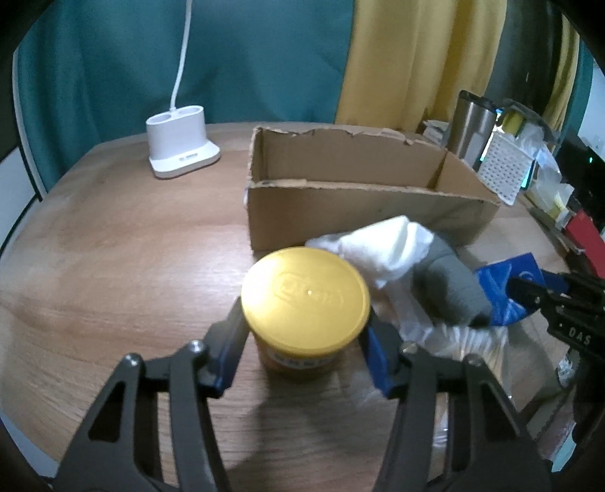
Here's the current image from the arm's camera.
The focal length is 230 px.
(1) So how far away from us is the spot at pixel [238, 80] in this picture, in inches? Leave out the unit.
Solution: 14.3
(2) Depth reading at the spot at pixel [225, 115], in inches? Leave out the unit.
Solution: 16.6
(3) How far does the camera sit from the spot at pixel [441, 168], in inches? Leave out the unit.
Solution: 10.8
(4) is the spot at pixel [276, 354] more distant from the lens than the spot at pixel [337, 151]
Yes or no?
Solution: No
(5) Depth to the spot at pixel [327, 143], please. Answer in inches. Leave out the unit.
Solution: 9.6
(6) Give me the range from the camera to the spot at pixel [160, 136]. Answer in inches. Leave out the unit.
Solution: 10.0
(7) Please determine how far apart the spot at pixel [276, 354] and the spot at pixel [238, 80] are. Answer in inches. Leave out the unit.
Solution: 19.0
